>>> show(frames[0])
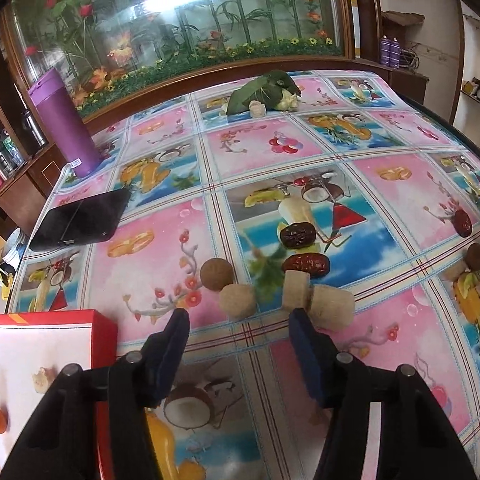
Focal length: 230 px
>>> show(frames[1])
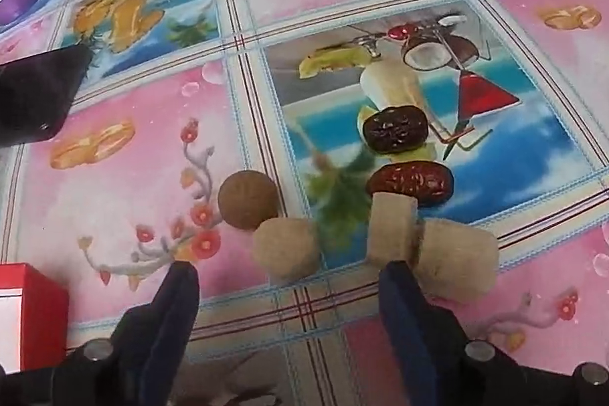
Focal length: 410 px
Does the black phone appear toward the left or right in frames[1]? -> left
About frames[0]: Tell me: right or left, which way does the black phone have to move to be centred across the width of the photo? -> right
